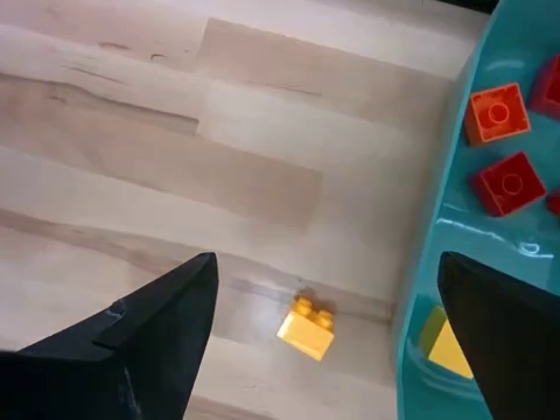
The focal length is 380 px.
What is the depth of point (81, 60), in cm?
27.8
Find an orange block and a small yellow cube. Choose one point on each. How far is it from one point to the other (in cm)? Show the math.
Orange block: at (496, 118), depth ~ 24.9 cm
Small yellow cube: at (307, 328), depth ~ 23.5 cm
Difference in the image plane ~ 18.3 cm
Depth difference = 24.9 - 23.5 = 1.4 cm
Distance = sqrt(difference in the image plane**2 + depth difference**2) = sqrt(18.3**2 + 1.4**2) = 18.4 cm
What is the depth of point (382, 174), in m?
0.268
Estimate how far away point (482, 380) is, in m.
0.088
